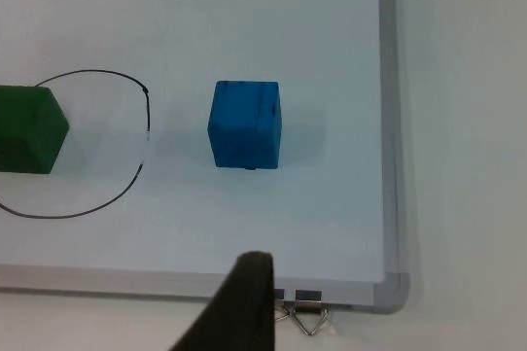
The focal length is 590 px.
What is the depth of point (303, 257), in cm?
41.8
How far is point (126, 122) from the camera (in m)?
0.507
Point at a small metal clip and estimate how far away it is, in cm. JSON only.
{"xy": [304, 312], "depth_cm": 39.9}
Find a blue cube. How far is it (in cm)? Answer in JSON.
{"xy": [246, 124], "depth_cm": 43.0}
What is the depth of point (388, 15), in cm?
58.1
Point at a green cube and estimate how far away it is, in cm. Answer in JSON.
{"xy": [26, 128], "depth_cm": 44.2}
